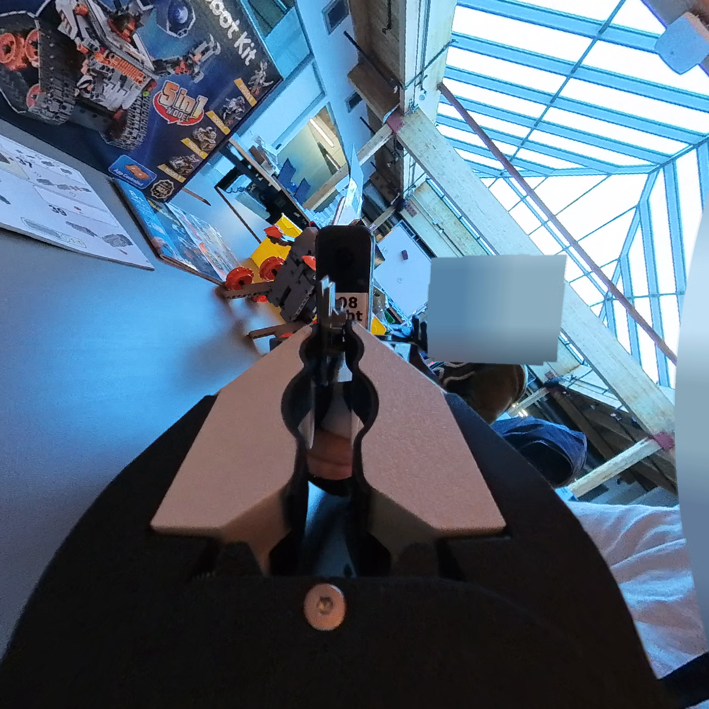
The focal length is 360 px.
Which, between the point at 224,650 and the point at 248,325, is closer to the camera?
the point at 224,650

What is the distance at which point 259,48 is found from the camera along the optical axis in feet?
1.277

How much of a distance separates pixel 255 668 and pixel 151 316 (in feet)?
0.947

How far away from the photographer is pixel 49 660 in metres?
0.046

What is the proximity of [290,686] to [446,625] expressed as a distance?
0.070ft

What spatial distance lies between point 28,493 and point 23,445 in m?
0.021

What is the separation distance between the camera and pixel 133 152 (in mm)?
386

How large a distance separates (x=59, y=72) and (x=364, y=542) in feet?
1.478

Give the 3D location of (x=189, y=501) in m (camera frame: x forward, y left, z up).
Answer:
(0.067, 0.032, -0.028)

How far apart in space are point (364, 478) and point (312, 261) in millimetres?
320

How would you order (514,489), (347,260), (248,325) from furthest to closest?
(248,325)
(347,260)
(514,489)

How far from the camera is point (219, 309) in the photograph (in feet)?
1.312

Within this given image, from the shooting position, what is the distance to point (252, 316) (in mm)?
475

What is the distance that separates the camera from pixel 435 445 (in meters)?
0.081

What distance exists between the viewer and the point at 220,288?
1.463ft

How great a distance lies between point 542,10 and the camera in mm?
4872

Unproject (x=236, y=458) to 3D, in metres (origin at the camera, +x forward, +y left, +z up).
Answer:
(0.076, 0.026, -0.023)

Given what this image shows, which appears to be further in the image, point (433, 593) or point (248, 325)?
point (248, 325)

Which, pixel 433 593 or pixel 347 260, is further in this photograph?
pixel 347 260

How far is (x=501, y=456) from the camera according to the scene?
79mm

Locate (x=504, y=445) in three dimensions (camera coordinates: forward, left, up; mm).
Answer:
(82, -33, -20)

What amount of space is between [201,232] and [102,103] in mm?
201

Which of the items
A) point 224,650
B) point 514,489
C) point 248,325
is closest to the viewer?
point 224,650
